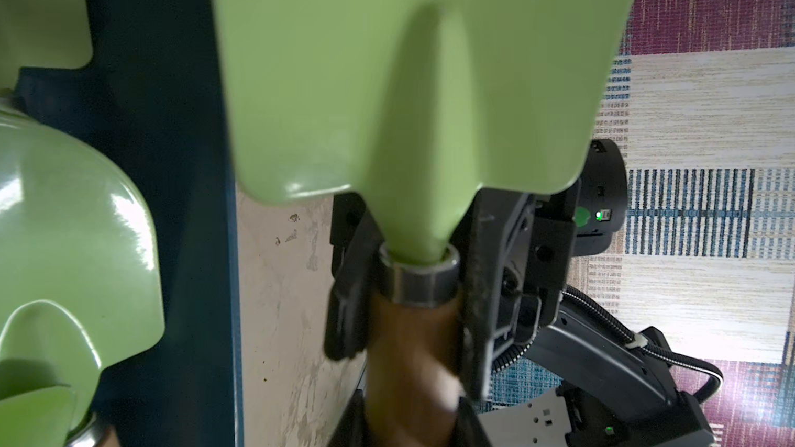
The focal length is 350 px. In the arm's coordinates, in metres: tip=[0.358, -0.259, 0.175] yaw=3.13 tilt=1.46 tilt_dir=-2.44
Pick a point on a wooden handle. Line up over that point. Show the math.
Wooden handle: pixel (412, 369)
Spot straight below the gripper: (13, 365)
Gap right in the image ≈ -0.027 m, ignoring height (the point only appears right of the landing spot because of the viewpoint)
Gap up in the image ≈ 0.010 m
Image right, in the arm's axes = (cos(yaw), sin(yaw)) = (cos(3.13), sin(3.13)) = (-1.000, 0.012)
Image up, in the arm's axes = (-sin(yaw), cos(yaw)) = (-0.012, -1.000)
Move = gap right × image right + gap up × image up = -0.027 × (-1.000, 0.012) + 0.010 × (-0.012, -1.000) = (0.027, -0.010) m
New position = tip + move = (0.358, -0.259) + (0.027, -0.010) = (0.385, -0.269) m
Length of the move = √(0.027² + (-0.010)²) = 0.029 m
Already lined up (within 0.02 m)? 0.029 ≥ 0.02, so no
